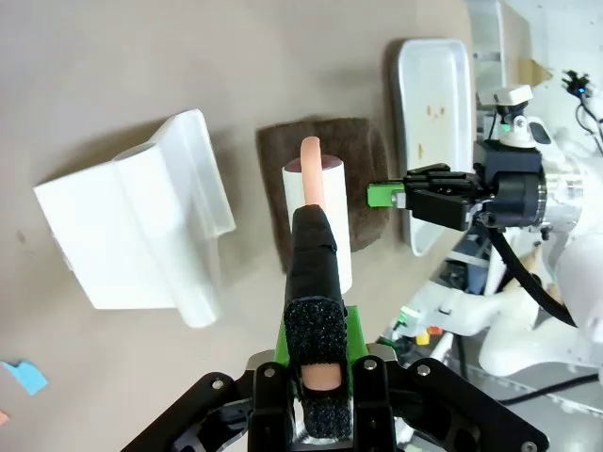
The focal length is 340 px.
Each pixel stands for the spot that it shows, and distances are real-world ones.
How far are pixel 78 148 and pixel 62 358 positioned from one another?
160 mm

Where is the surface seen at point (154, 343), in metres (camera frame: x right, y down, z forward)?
(-0.137, 0.088, 0.272)

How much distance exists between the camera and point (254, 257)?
1.109 feet

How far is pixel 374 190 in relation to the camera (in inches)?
12.54

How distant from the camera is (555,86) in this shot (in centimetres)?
227.5

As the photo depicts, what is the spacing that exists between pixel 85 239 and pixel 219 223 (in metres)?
0.099

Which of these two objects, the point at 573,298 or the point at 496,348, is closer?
the point at 573,298

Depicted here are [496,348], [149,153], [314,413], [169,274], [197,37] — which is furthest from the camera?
[496,348]

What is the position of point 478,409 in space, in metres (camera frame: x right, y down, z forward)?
(0.047, 0.046, 0.079)

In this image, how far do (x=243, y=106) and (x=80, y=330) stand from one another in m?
0.233

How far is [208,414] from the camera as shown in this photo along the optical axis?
0.286 ft

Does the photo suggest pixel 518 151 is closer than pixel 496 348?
Yes

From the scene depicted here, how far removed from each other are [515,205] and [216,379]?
0.934ft

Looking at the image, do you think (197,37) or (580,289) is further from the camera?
(580,289)

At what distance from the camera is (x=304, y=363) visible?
0.346 ft

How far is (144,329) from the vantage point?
262 mm

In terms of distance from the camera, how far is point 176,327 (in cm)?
28.7

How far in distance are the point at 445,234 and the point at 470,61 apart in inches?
17.07

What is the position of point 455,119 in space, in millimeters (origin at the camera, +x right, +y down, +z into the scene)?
(319, -270, 658)

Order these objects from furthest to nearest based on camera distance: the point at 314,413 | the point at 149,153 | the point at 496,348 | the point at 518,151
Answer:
the point at 496,348, the point at 518,151, the point at 149,153, the point at 314,413

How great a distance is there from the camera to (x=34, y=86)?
15.2 centimetres

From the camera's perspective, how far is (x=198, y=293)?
18.5 cm

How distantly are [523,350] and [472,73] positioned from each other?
687mm
